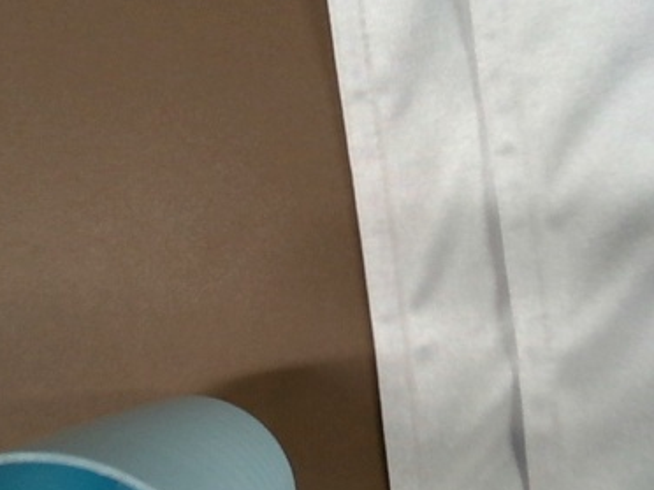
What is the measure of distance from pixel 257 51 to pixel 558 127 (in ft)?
0.31

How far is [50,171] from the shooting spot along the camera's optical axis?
22.0 centimetres

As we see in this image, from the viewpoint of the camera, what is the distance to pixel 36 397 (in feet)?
0.72

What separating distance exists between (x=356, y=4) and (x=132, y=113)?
0.251 ft

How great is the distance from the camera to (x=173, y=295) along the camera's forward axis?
217 mm

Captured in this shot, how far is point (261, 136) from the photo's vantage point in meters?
0.22

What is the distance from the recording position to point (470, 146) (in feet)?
0.69

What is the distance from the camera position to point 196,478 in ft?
0.43

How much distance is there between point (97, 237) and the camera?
21.9cm

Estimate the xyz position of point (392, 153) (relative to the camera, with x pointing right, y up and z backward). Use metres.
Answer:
(0.020, 0.028, -0.213)

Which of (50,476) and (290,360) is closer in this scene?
(50,476)

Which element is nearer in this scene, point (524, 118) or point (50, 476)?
point (50, 476)

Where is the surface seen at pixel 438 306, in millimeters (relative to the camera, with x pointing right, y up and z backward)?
(35, -19, -212)

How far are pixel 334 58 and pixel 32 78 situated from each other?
0.10m

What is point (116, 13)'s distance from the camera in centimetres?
21.9

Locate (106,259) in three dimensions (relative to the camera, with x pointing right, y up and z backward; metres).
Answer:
(-0.071, -0.005, -0.218)

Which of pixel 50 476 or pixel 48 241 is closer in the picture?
pixel 50 476

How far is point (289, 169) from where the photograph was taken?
215 mm

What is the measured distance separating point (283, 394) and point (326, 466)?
27 mm

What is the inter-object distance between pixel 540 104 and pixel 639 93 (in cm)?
2.9

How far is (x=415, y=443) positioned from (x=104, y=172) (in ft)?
0.43
